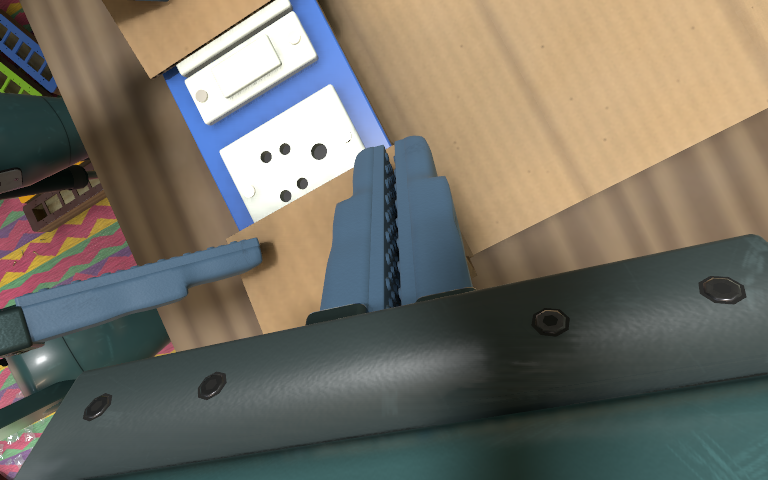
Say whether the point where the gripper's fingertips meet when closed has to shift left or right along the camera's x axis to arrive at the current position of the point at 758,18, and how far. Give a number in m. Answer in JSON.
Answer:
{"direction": "right", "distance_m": 0.169}

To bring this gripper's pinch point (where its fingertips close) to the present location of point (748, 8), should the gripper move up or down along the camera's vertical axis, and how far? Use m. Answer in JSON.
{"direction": "up", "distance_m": 0.083}

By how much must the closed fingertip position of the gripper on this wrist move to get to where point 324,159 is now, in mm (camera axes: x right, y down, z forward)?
(-29, -9, 34)

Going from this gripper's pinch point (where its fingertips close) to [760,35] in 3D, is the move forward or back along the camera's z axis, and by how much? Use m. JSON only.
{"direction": "forward", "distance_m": 0.053}

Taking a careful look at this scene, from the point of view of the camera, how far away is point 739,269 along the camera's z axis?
0.056m

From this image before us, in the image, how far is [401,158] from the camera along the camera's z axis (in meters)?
0.133

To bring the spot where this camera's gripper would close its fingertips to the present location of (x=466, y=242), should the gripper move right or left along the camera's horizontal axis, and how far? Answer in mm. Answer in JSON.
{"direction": "right", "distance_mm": 38}

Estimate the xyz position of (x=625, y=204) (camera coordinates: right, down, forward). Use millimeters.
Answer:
(119, -18, 217)

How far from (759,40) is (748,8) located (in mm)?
16

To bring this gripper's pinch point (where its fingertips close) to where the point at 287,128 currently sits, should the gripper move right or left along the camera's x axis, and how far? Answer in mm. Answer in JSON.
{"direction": "left", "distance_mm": 45}

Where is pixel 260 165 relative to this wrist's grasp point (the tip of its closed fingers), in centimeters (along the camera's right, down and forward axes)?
(-5.8, -0.7, 3.9)

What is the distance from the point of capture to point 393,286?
0.103 metres

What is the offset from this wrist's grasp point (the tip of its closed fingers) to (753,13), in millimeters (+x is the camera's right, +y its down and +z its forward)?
(167, -80, 54)

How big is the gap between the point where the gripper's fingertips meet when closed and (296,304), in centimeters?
7.3

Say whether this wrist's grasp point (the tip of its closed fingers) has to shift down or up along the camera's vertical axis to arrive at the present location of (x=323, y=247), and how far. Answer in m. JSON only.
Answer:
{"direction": "down", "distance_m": 0.028}

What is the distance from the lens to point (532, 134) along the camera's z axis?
0.222 metres

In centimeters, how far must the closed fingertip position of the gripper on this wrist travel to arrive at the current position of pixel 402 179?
2.8

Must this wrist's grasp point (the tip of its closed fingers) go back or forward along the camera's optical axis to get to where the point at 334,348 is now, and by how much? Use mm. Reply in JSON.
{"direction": "back", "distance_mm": 85}
